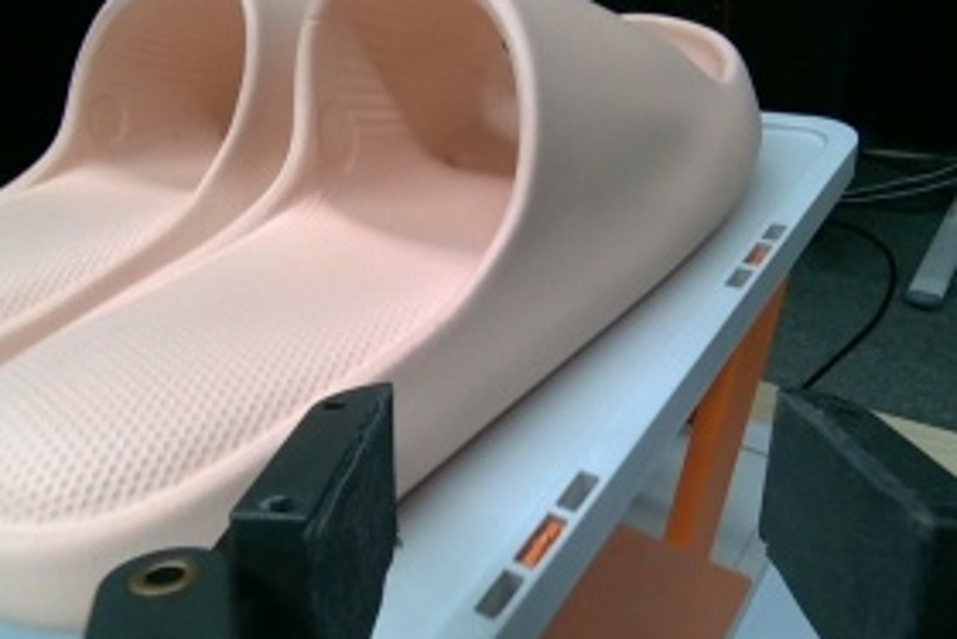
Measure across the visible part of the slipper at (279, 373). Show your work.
True span ≈ 17.2 cm
Edges: (54, 627), (602, 12)
Apparent span = √((602 − 54)² + (627 − 12)²) = 824 px
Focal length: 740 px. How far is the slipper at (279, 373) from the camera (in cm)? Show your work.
Depth = focal length × true span ÷ apparent span = 740 × 17.2 ÷ 824 = 15.4 cm
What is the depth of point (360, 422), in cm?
8.8
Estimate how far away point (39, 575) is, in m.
0.113
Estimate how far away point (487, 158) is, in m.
0.240
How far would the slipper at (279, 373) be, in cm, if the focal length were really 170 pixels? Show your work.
Depth = focal length × true span ÷ apparent span = 170 × 17.2 ÷ 824 = 3.5 cm
